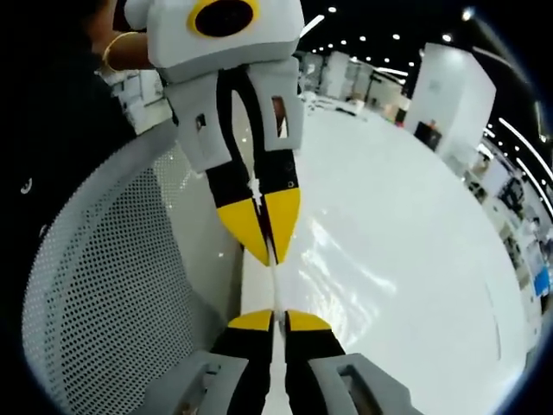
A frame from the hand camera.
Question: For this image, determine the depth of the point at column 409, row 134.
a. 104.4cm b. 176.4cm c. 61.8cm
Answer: a

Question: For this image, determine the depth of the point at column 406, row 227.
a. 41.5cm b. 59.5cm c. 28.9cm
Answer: c

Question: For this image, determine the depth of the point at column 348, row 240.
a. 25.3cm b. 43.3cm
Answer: a

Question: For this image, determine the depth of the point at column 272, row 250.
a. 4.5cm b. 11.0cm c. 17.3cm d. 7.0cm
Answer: b

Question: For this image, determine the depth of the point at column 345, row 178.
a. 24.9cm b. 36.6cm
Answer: b

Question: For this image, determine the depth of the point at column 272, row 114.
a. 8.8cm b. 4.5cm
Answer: a

